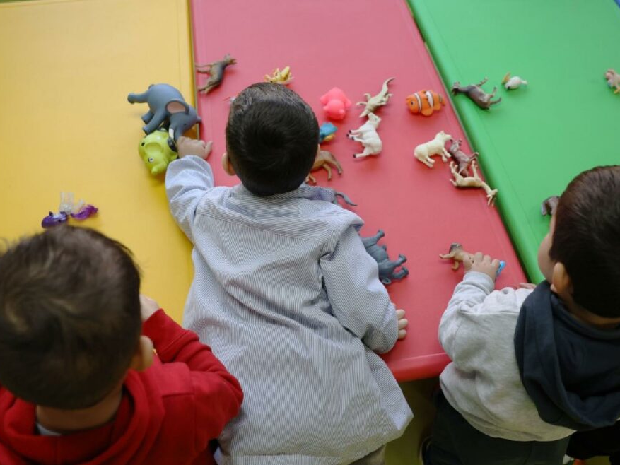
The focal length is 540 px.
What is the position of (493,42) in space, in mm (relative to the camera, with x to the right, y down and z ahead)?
(531, -549, 1570)

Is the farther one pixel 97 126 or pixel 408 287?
pixel 97 126

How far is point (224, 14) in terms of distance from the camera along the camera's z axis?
5.17ft

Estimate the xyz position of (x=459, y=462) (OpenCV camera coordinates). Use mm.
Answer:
(310, 478, 1128)

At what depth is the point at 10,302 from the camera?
530 millimetres

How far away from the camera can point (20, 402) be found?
2.18 feet

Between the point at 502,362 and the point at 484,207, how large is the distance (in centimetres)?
47

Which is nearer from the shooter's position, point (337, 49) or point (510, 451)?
point (510, 451)

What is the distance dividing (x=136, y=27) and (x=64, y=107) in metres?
0.35

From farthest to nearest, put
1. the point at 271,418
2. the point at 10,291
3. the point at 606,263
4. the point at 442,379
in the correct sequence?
the point at 442,379, the point at 271,418, the point at 606,263, the point at 10,291

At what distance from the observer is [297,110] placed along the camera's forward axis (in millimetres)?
900

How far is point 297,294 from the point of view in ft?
3.02

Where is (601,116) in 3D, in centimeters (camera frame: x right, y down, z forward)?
(76, -30, 142)

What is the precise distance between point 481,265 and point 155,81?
3.10 feet

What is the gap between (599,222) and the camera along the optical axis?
734mm

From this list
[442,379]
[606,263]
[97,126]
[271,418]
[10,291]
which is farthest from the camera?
[97,126]

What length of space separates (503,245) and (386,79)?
555 millimetres

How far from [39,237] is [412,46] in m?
1.24

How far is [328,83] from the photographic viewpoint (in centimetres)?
143

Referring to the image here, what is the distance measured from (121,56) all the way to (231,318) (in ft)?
3.01

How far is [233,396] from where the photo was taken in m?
0.82

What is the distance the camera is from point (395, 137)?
1.35 meters
